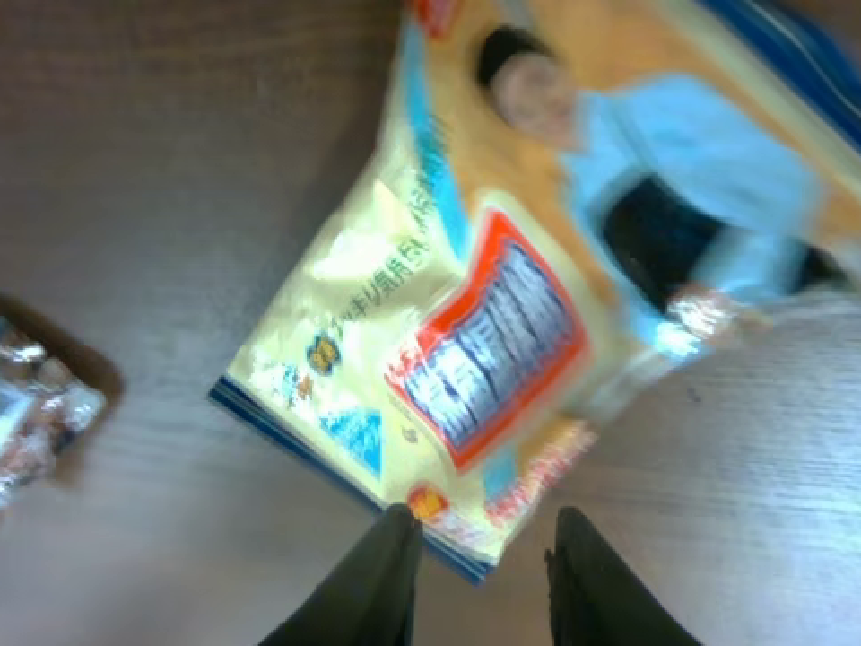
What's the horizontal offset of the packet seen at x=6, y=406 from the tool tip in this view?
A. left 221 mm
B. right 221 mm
A.
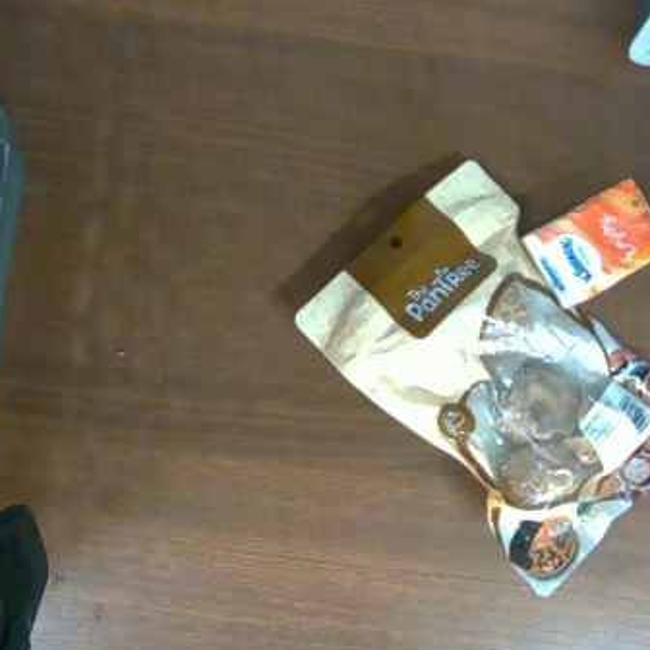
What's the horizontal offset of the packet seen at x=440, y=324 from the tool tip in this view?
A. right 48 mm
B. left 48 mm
A.
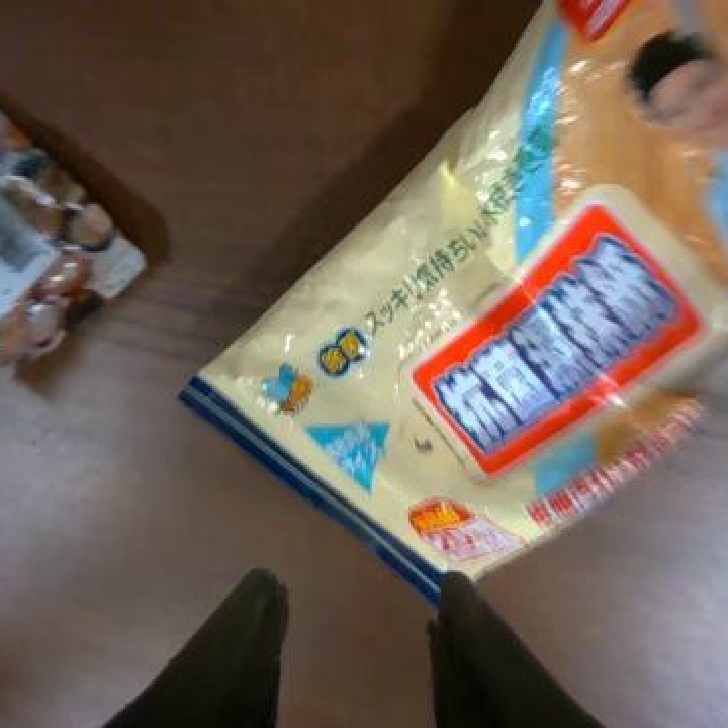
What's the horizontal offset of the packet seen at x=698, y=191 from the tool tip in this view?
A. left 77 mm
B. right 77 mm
B.
